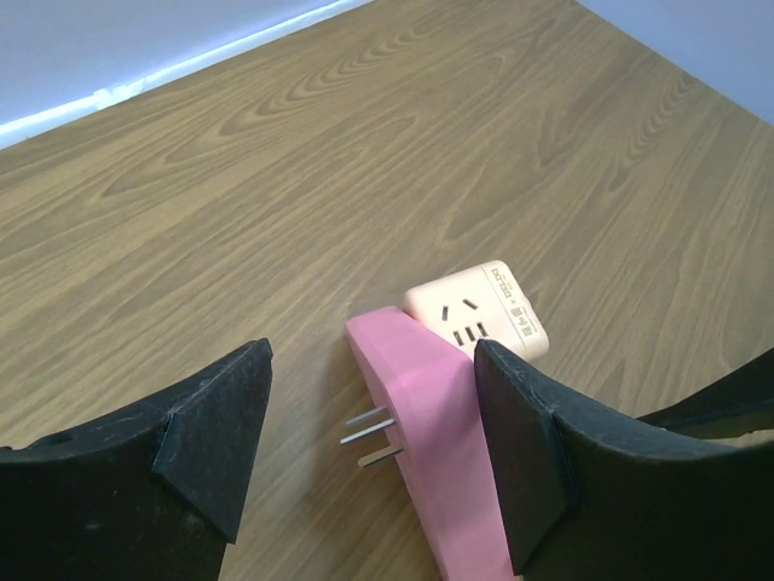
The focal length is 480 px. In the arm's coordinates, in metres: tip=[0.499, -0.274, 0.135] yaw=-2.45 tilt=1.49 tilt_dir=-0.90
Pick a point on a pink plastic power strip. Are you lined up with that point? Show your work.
Pink plastic power strip: at (417, 375)
Spot straight below the gripper: (334, 452)
Gap right in the picture ~ 0.017 m
Gap up in the picture ~ -0.003 m
Picture right, in the arm's axes = (cos(yaw), sin(yaw)) = (cos(-2.45), sin(-2.45)) = (-0.770, -0.638)
Picture up, in the arm's axes = (-sin(yaw), cos(yaw)) = (0.638, -0.770)
Move = gap right * picture right + gap up * picture up = 0.017 * (-0.770, -0.638) + (-0.003) * (0.638, -0.770) = (-0.015, -0.009) m
Goal = tip + move = (0.499, -0.274) + (-0.015, -0.009) = (0.484, -0.283) m
Length of the move = sqrt((-0.015)**2 + (-0.009)**2) = 0.017 m
Lined up (within 0.02 m)? 0.017 < 0.02, so yes
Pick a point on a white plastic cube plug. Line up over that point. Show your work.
White plastic cube plug: at (477, 303)
Spot straight below the gripper: (334, 452)
Gap right in the picture ~ 0.061 m
Gap up in the picture ~ 0.060 m
Picture right, in the arm's axes = (cos(yaw), sin(yaw)) = (cos(-2.45), sin(-2.45)) = (-0.770, -0.638)
Picture up, in the arm's axes = (-sin(yaw), cos(yaw)) = (0.638, -0.770)
Move = gap right * picture right + gap up * picture up = 0.061 * (-0.770, -0.638) + 0.060 * (0.638, -0.770) = (-0.009, -0.085) m
Goal = tip + move = (0.499, -0.274) + (-0.009, -0.085) = (0.490, -0.359) m
Length of the move = sqrt((-0.009)**2 + (-0.085)**2) = 0.085 m
Lined up to begin with (within 0.02 m)? 0.085 >= 0.02, so no
